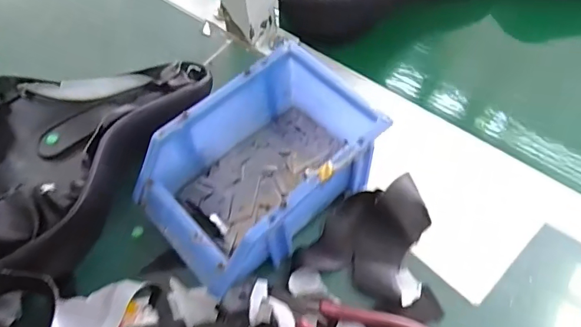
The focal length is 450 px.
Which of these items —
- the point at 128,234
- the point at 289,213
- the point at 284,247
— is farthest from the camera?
the point at 128,234

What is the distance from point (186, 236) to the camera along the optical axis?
13.11 inches

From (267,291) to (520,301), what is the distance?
188 millimetres

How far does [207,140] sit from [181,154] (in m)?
0.026

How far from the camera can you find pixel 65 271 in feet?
1.137

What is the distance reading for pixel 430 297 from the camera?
344mm

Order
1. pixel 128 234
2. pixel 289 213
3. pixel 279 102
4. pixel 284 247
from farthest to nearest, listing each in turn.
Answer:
pixel 279 102 → pixel 128 234 → pixel 284 247 → pixel 289 213

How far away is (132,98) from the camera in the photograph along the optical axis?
40.6cm

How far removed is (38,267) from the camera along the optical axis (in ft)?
1.072

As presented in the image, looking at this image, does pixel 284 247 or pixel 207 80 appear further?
pixel 207 80

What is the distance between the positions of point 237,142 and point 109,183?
0.374ft

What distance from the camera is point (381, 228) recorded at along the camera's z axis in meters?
0.365

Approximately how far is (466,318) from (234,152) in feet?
0.760

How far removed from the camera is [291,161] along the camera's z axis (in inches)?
15.90

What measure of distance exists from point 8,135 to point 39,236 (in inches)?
4.84

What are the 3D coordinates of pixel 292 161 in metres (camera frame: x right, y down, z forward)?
(0.002, -0.002, 0.404)

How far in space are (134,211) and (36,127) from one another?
112 millimetres

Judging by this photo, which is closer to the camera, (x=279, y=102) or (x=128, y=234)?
(x=128, y=234)

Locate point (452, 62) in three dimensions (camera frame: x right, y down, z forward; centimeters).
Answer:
(37.0, -22.9, 103.6)

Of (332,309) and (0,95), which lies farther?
(0,95)

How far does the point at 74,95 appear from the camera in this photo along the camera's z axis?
39.6 cm

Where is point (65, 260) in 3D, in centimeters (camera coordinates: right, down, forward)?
(-17.1, 7.3, 34.4)

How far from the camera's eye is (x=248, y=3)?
44.6 centimetres
